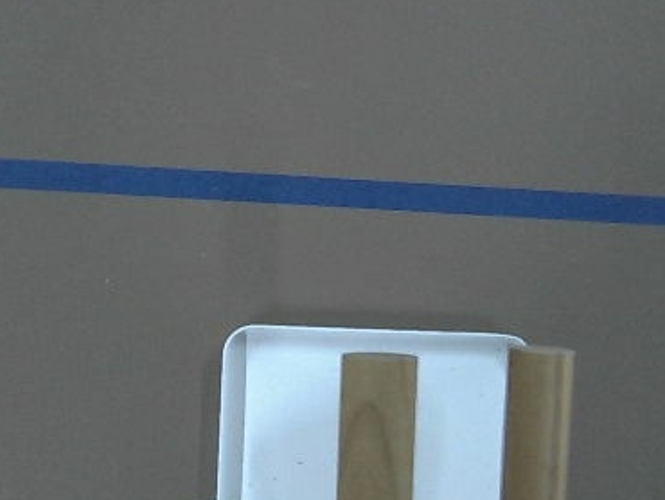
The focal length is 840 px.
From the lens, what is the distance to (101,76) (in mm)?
289

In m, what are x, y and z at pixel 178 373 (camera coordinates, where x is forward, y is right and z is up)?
(0.285, -0.053, -0.042)

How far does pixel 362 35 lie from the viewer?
295 millimetres

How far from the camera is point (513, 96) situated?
298 millimetres

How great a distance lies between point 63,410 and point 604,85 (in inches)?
8.64

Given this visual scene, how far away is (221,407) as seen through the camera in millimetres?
283

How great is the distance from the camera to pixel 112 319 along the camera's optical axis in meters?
0.28

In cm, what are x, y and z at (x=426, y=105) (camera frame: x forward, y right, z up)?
(29.6, 3.3, 5.0)

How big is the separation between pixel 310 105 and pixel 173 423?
119 mm

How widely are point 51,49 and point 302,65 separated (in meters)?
0.09

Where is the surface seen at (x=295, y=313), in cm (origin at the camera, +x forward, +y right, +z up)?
(28.9, -1.3, -2.2)

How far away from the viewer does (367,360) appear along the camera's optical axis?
0.15 meters

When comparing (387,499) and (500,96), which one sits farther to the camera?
(500,96)

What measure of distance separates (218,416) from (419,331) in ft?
0.25

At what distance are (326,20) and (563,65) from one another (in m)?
0.08

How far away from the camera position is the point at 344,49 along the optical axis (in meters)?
0.29

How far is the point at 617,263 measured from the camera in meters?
0.30

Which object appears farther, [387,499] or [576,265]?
[576,265]

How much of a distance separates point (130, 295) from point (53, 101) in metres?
0.07

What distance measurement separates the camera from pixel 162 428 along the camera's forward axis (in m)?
0.28

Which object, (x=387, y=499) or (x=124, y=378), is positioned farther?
(x=124, y=378)
